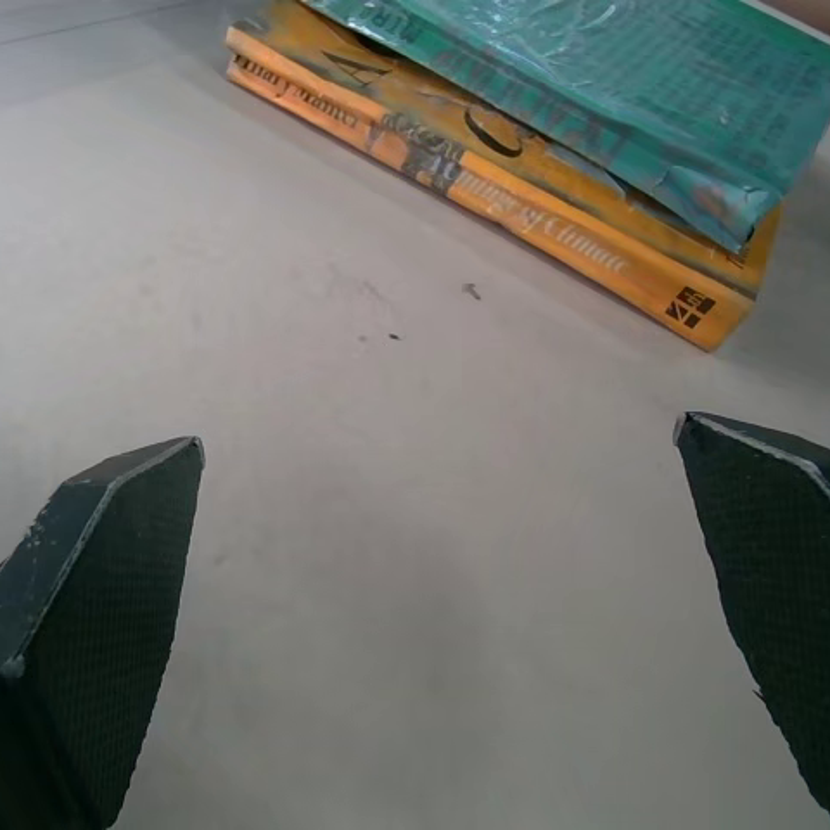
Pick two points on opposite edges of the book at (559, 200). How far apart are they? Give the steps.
Physical span ≈ 20.8 cm
Edge pixels: (233, 58), (759, 288)
Span in the image = √((759 - 233)² + (288 - 58)²) = 574 px
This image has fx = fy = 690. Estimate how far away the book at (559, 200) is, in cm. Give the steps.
Distance from the camera = focal length × physical span / span in the image = 690 × 20.8 / 574 = 25.0 cm
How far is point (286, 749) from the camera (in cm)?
12.0
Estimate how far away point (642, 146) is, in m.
0.226
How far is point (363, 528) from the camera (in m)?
0.155
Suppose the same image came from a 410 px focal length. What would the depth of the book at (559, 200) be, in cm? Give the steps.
Distance from the camera = focal length × physical span / span in the image = 410 × 20.8 / 574 = 14.9 cm
